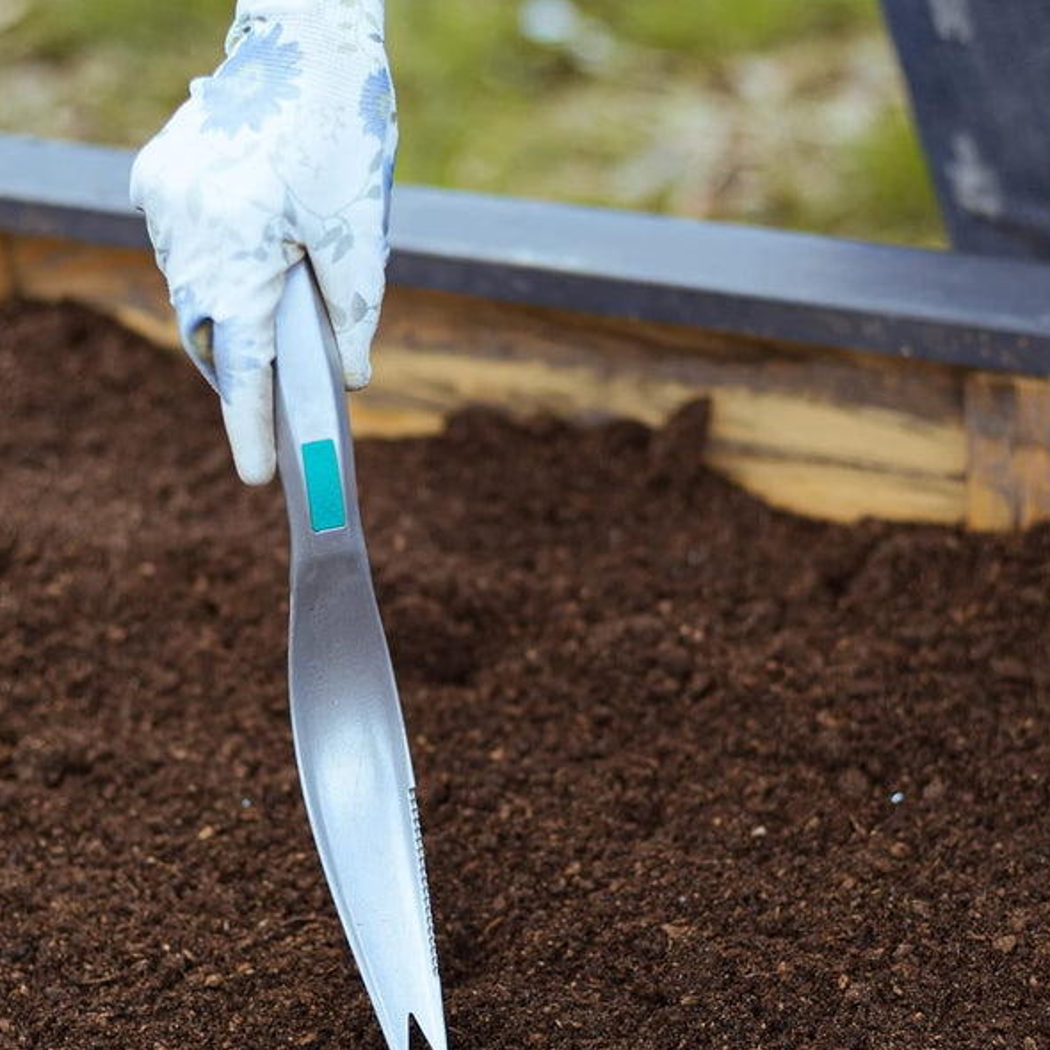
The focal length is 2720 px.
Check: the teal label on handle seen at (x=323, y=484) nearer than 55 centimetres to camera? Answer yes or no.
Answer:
no
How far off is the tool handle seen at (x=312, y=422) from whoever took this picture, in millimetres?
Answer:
Close to 950 millimetres.
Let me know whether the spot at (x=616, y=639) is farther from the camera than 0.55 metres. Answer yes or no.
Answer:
yes
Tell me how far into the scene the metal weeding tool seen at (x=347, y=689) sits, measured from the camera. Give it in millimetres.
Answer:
Looks like 991 millimetres.
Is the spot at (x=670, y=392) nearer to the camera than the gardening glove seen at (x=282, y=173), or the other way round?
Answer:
It looks like the gardening glove seen at (x=282, y=173) is nearer.
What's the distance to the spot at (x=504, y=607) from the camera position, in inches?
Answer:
About 46.7 inches.
